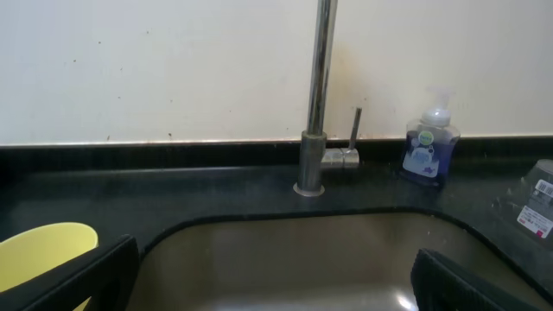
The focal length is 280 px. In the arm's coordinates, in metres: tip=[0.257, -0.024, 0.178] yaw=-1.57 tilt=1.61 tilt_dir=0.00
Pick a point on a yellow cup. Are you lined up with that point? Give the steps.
Yellow cup: at (43, 253)
Where the gripper would land if lowered vertically: below the image
Gap right in the image ≈ -0.199 m
Gap up in the image ≈ 0.100 m
Image right, in the arm's axes = (cos(yaw), sin(yaw)) = (cos(-1.57), sin(-1.57)) = (0.001, -1.000)
Image up, in the arm's axes = (-sin(yaw), cos(yaw)) = (1.000, 0.001)
Move = gap right × image right + gap up × image up = -0.199 × (0.001, -1.000) + 0.100 × (1.000, 0.001) = (0.100, 0.199) m
Goal = tip + move = (0.257, -0.024) + (0.100, 0.199) = (0.357, 0.175) m
Distance to move = √(0.100² + 0.199²) = 0.223 m
Lined up (within 0.02 m)? 0.223 ≥ 0.02, so no
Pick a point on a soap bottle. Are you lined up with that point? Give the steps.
Soap bottle: at (429, 148)
Where the gripper would land if lowered vertically: below the image
Gap right in the image ≈ 0.240 m
Gap up in the image ≈ 0.348 m
Image right, in the arm's axes = (cos(yaw), sin(yaw)) = (cos(-1.57), sin(-1.57)) = (0.001, -1.000)
Image up, in the arm's axes = (-sin(yaw), cos(yaw)) = (1.000, 0.001)
Move = gap right × image right + gap up × image up = 0.240 × (0.001, -1.000) + 0.348 × (1.000, 0.001) = (0.348, -0.240) m
Goal = tip + move = (0.257, -0.024) + (0.348, -0.240) = (0.605, -0.264) m
Distance to move = √(0.348² + (-0.240)²) = 0.423 m
Lined up (within 0.02 m)? 0.423 ≥ 0.02, so no
